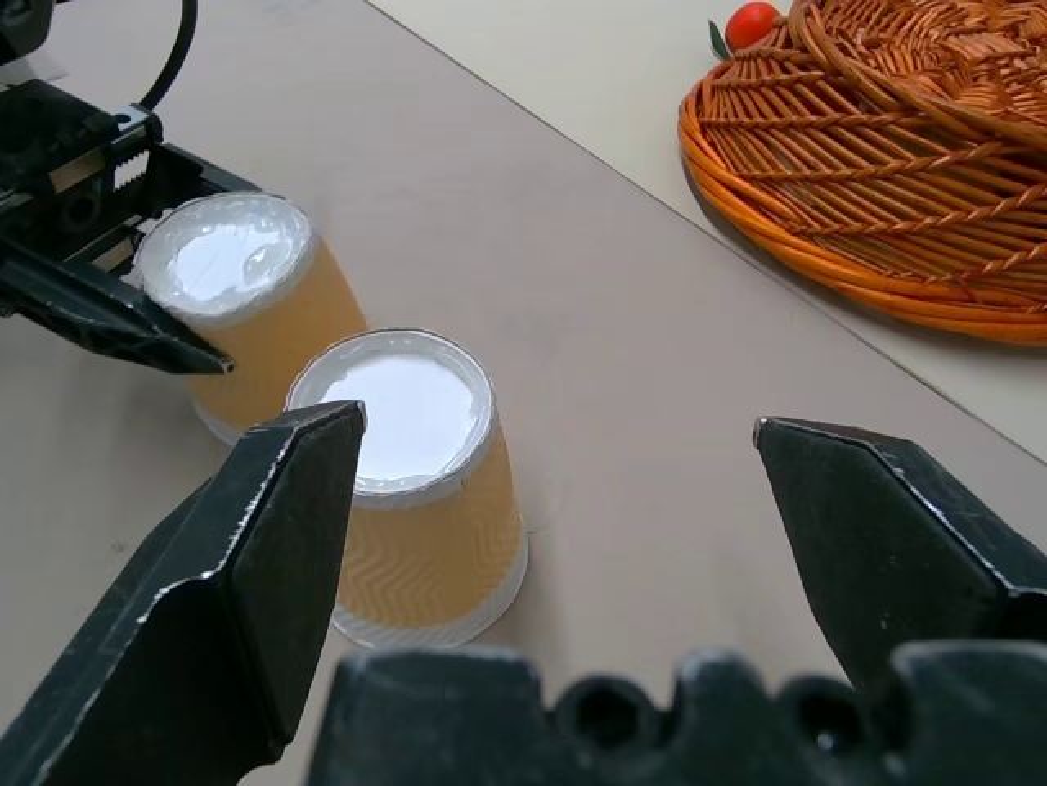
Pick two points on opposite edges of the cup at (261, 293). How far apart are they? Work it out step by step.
True size: about 4.8 cm
Endpoints: (195, 331), (331, 254)
Size in pixels = sqrt((331 - 195)^2 + (331 - 254)^2) = 156 px
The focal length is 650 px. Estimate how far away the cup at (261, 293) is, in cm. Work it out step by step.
Depth = focal length * true size / size in pixels = 650 * 4.8 / 156 = 20.0 cm
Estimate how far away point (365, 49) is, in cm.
48.9
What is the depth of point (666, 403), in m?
0.27
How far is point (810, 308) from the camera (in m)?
0.31
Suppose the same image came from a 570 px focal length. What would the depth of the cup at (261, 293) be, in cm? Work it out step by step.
Depth = focal length * true size / size in pixels = 570 * 4.8 / 156 = 17.5 cm
